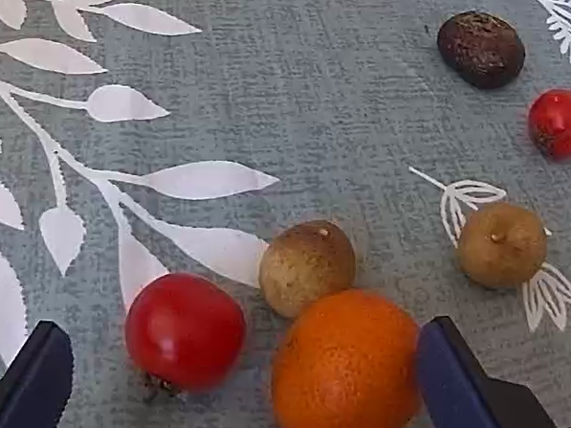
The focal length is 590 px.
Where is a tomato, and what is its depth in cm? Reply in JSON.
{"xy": [184, 332], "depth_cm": 13.1}
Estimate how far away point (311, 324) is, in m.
0.129
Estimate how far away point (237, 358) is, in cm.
15.1
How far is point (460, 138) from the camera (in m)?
0.215
